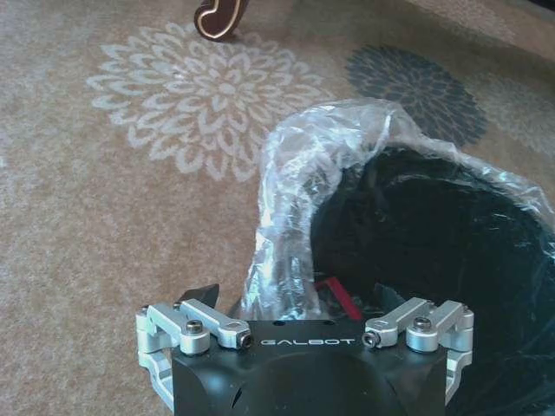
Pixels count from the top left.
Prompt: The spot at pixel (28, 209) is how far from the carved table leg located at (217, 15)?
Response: roughly 505 mm

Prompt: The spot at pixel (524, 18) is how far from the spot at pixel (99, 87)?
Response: roughly 1668 mm

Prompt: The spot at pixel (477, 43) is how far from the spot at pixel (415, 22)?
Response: roughly 229 mm

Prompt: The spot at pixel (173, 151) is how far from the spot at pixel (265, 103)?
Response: roughly 216 mm

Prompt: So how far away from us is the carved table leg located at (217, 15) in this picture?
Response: roughly 677 mm

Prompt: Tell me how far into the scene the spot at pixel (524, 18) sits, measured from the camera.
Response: roughly 1405 mm

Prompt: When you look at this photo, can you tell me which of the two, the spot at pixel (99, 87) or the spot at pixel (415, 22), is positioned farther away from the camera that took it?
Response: the spot at pixel (415, 22)

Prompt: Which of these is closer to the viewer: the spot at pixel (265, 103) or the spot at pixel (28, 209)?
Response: the spot at pixel (28, 209)

